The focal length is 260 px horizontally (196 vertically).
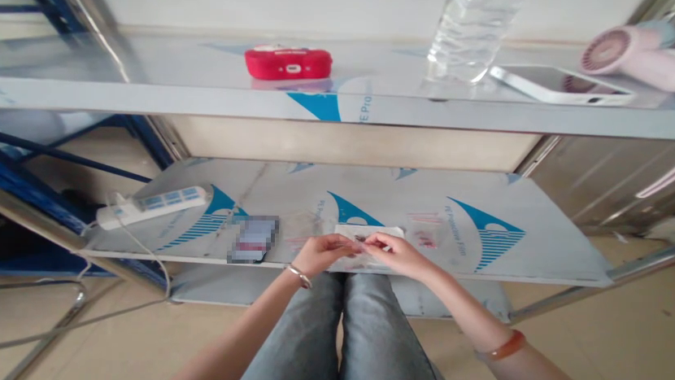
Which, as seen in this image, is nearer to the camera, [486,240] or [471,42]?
[471,42]

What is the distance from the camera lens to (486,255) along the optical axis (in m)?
0.564

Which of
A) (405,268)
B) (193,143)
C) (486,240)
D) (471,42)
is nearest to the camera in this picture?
(471,42)

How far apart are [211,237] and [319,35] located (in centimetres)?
66.0

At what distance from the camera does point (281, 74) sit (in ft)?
0.885

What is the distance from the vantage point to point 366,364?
379mm

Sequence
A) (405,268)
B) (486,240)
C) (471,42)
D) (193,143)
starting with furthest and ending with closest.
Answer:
(193,143) → (486,240) → (405,268) → (471,42)

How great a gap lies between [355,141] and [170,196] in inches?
22.11

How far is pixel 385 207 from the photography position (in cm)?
70.5

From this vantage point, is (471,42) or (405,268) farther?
(405,268)

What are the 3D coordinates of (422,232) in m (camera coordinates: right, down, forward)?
(0.210, 0.139, 0.630)

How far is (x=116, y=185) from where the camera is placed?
1121mm

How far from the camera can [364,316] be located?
1.515ft

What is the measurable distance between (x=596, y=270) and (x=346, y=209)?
0.575 metres

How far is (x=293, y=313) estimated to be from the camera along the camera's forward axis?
0.449m

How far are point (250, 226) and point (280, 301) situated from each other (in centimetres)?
36.2

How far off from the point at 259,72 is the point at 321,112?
0.287 ft

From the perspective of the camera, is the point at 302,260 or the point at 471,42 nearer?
the point at 471,42

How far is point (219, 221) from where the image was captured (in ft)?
2.157

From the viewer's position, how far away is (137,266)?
84.1 cm

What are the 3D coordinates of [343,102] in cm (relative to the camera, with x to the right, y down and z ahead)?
(0.6, -10.6, 24.2)

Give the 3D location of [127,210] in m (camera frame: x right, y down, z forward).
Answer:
(-0.488, 0.063, 0.613)

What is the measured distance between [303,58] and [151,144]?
0.837 m
